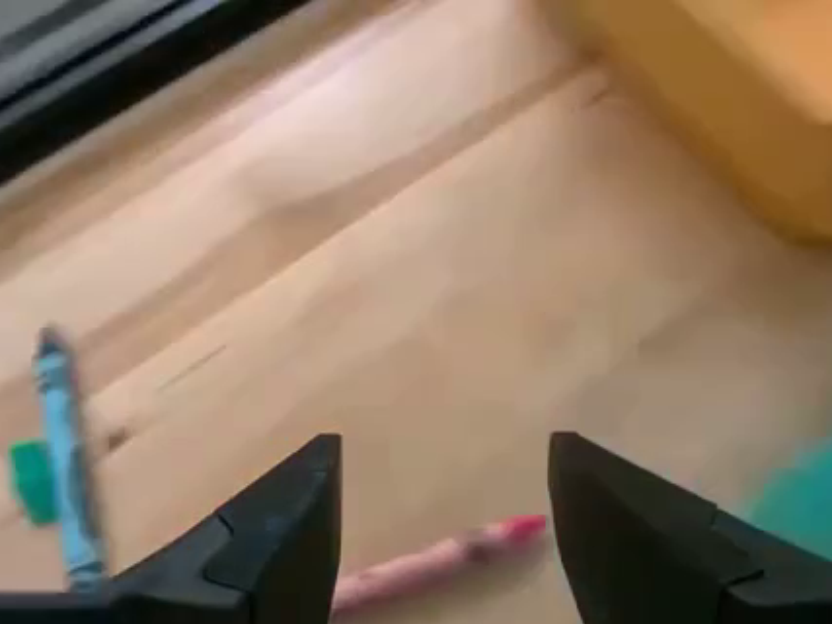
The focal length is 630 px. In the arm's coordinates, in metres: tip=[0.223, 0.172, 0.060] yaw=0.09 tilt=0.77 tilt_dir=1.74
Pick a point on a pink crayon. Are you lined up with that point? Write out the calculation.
Pink crayon: pixel (439, 556)
Going straight down, the gripper lands at: (452, 530)
Offset right in the picture ≈ -0.004 m
Offset up in the picture ≈ -0.008 m
Picture right, in the arm's axes = (cos(yaw), sin(yaw)) = (cos(0.09), sin(0.09)) = (0.996, 0.090)
Picture up, in the arm's axes = (-sin(yaw), cos(yaw)) = (-0.090, 0.996)
Move = offset right * picture right + offset up * picture up = -0.004 * (0.996, 0.090) + (-0.008) * (-0.090, 0.996) = (-0.003, -0.008) m
New position = tip + move = (0.223, 0.172) + (-0.003, -0.008) = (0.220, 0.164) m
Distance to move = sqrt((-0.003)^2 + (-0.008)^2) = 0.009 m
Lined up (within 0.02 m)? 0.009 < 0.02, so yes
